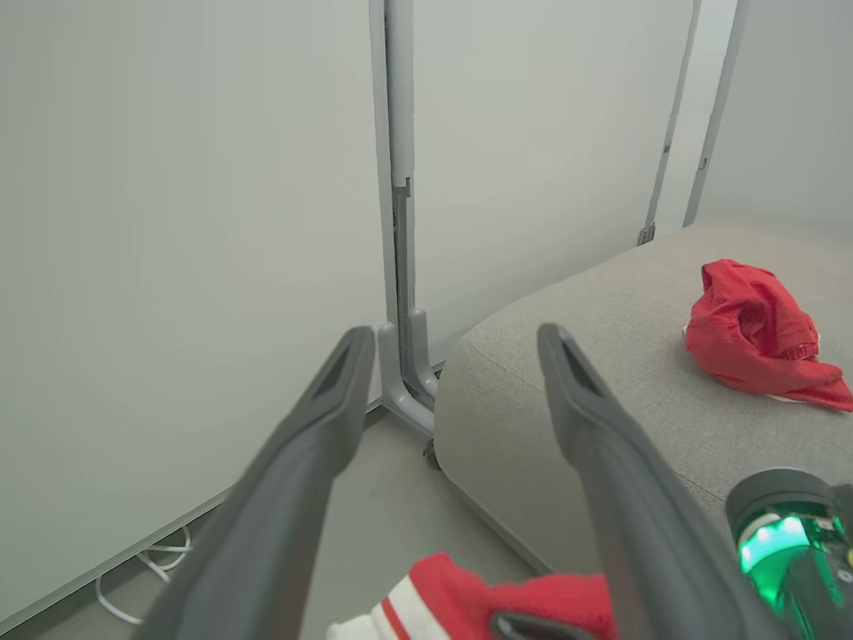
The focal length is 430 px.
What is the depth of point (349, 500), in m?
0.760
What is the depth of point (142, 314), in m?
0.512
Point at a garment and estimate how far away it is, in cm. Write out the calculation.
Position in the image: (750, 332)
Endpoints: (763, 393), (789, 293)
Apparent span = sqrt((789 - 763)^2 + (393 - 293)^2) = 103 px
Actual span ≈ 10.5 cm
Distance = focal length * actual span / apparent span = 430 * 10.5 / 103 = 43.8 cm
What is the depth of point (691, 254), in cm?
84.0
